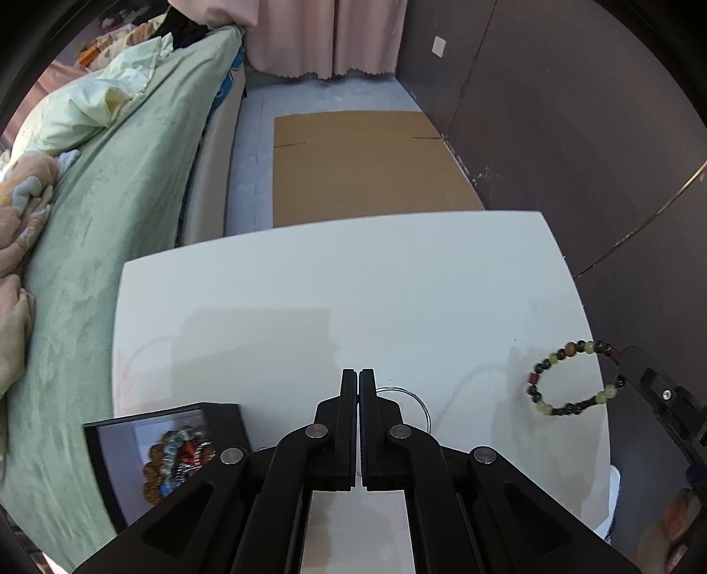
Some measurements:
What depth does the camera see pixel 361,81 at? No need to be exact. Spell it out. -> one hundred ten centimetres
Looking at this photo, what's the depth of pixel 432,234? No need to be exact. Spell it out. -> twenty-two centimetres
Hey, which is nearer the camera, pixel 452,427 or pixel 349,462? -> pixel 349,462
